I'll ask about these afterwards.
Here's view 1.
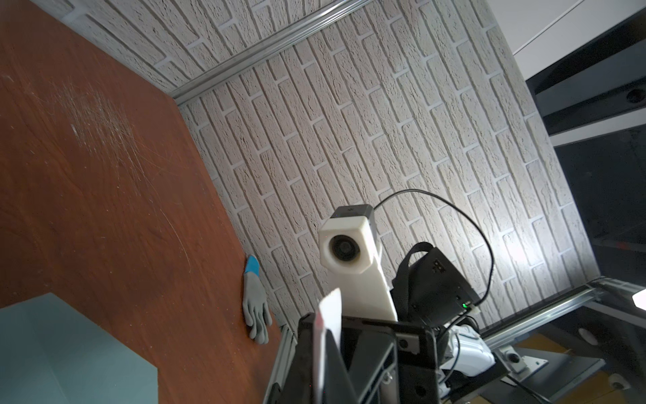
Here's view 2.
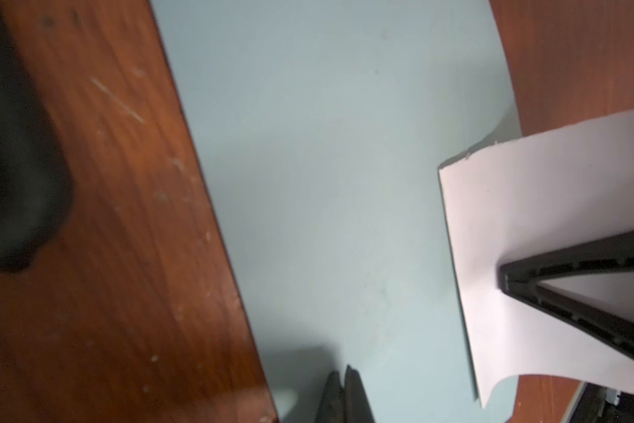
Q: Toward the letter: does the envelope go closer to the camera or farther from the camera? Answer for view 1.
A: Closer
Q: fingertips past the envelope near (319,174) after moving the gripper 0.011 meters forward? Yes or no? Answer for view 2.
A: No
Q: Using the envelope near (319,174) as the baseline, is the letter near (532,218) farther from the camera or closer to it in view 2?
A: Farther
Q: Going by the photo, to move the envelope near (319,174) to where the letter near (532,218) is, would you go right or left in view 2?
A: Right
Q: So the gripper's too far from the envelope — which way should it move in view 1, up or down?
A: Down
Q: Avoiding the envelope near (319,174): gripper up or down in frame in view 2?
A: Down
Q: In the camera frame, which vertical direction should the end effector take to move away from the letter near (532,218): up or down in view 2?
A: Down
